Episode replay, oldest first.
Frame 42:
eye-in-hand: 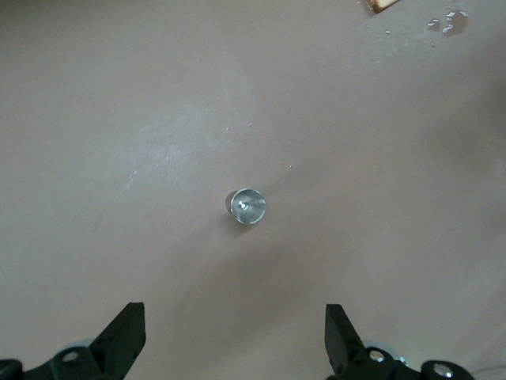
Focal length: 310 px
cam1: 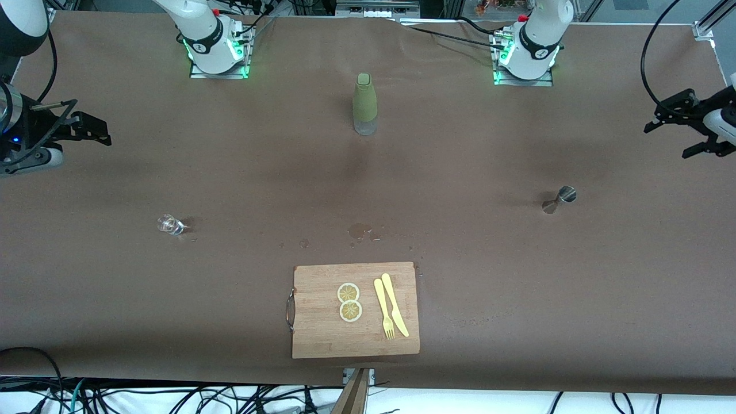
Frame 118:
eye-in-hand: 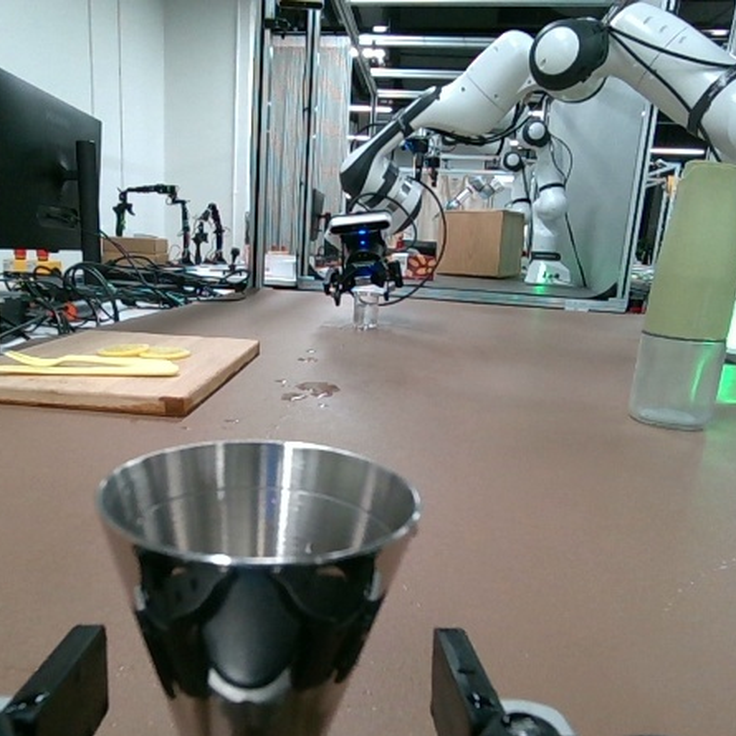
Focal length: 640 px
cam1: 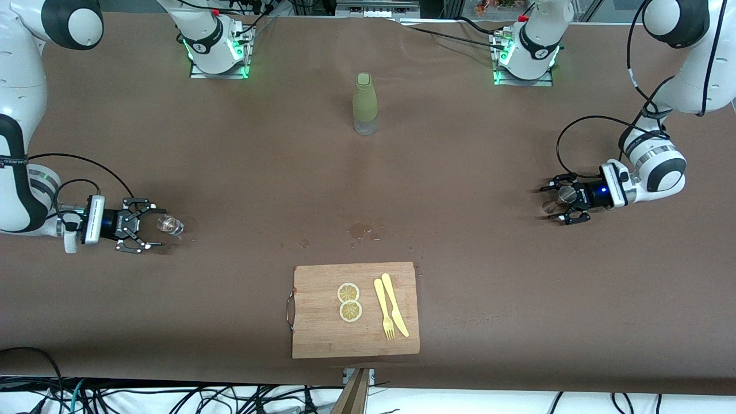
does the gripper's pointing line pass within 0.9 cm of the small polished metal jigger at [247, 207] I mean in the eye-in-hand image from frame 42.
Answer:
Nope
